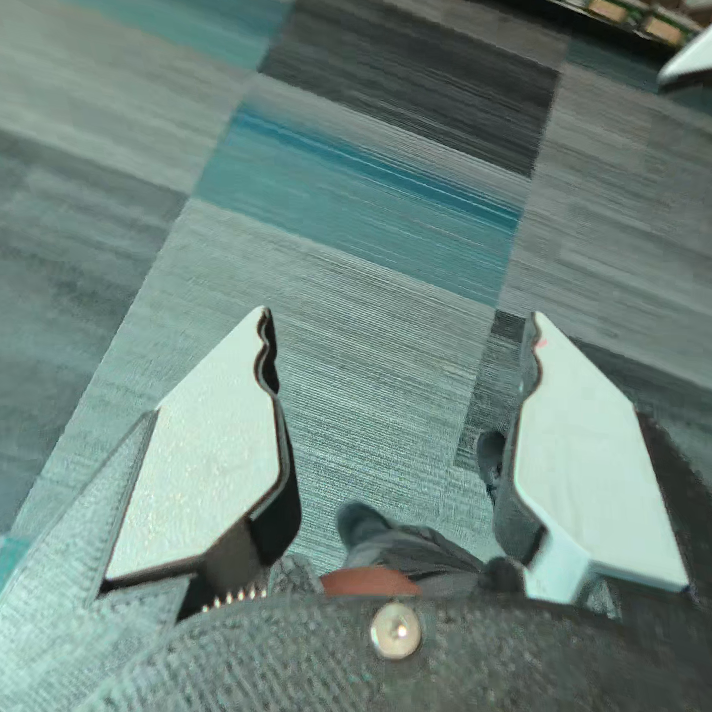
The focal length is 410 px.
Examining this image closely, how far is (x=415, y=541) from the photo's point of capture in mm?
549

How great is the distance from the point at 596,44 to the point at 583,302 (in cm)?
99.8

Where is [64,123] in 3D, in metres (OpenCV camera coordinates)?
(-0.790, -0.646, 1.218)

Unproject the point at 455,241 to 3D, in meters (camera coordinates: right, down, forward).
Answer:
(0.308, -0.342, 1.174)

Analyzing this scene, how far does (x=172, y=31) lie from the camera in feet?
4.239

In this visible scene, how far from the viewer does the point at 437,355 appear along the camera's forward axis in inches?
43.42

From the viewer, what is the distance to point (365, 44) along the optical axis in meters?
1.307

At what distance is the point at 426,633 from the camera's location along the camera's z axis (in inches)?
1.96

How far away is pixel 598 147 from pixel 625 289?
50.3 cm

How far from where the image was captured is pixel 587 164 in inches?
48.81

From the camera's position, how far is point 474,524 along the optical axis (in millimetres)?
1014

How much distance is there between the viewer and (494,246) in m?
1.172

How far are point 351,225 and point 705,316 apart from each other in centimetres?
112.6

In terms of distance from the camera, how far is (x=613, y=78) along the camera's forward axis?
51.73 inches

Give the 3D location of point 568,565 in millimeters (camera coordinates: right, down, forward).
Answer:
(34, 33, 61)

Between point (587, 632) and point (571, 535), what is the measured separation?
0.016 m

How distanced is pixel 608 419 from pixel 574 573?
0.035 meters

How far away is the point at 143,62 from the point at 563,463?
1624 millimetres
